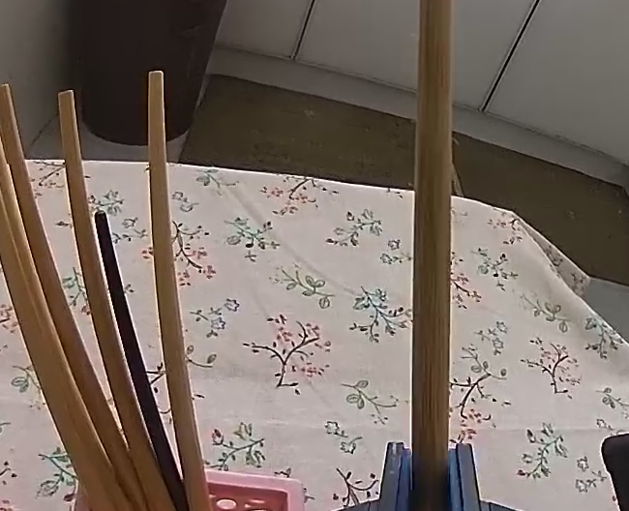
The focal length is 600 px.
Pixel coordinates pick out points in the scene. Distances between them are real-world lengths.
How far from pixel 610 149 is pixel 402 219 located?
977 millimetres

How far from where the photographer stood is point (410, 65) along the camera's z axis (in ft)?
3.733

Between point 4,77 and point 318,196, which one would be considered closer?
point 318,196

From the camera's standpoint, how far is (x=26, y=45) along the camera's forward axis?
0.759 meters

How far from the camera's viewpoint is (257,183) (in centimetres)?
47.5

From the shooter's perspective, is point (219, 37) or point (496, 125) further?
point (496, 125)

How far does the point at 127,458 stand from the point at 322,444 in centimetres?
17.5

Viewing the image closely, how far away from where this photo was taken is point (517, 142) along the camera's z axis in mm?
1248

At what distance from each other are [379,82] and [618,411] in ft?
2.986

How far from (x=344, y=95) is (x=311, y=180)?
29.76 inches

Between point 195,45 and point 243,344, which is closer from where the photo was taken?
point 243,344

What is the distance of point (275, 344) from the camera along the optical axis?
0.372 meters

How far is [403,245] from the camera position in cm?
46.4

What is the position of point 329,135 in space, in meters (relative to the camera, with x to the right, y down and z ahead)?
(0.024, -0.227, 1.115)

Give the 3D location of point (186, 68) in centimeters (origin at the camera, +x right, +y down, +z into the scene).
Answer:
(-21.1, -29.6, 90.5)

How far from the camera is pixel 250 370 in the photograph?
352 mm

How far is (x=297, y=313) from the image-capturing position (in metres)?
0.394

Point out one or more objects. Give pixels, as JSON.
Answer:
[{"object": "wooden chopstick", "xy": [434, 169]}]
